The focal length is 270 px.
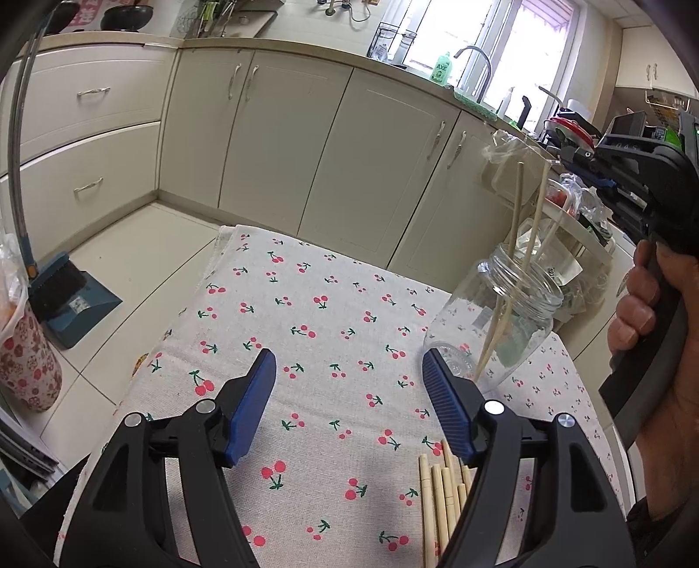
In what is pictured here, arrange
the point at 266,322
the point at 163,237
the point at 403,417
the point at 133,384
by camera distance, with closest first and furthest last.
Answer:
1. the point at 133,384
2. the point at 403,417
3. the point at 266,322
4. the point at 163,237

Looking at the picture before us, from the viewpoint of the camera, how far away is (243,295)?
212mm

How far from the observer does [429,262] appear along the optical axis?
3.336 feet

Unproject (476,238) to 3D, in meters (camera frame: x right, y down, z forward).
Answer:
(0.478, -0.172, 0.911)

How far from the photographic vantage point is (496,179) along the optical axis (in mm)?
698

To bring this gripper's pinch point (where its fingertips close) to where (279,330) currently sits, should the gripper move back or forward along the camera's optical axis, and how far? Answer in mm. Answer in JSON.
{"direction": "forward", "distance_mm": 68}

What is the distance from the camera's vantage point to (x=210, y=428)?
0.064 m

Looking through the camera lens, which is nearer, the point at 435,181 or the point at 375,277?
the point at 375,277

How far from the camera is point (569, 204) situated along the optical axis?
1.811 feet

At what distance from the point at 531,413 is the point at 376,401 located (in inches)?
7.21

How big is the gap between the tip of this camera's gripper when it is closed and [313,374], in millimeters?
62

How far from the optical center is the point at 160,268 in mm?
761

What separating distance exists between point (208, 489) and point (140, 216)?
50.87 inches

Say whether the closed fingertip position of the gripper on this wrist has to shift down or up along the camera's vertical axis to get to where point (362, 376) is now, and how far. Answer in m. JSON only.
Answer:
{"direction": "down", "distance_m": 0.034}

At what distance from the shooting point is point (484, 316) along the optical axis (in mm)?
168

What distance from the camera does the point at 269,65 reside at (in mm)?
676

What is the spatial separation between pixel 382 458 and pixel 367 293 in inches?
6.60

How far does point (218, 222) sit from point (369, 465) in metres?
1.159

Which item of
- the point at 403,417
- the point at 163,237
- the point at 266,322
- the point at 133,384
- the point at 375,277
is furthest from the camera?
the point at 163,237

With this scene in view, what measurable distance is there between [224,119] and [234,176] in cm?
23.8

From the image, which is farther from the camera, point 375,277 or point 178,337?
point 375,277

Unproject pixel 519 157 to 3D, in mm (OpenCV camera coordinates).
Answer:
(513, -379, 617)

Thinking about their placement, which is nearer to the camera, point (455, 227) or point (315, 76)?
point (315, 76)

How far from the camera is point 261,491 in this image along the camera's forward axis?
104 mm

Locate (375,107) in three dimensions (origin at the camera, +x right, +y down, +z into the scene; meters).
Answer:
(0.089, -0.574, 0.738)

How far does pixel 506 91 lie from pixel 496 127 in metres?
0.801

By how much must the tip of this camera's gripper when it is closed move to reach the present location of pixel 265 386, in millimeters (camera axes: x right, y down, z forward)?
(-32, 5, -32)
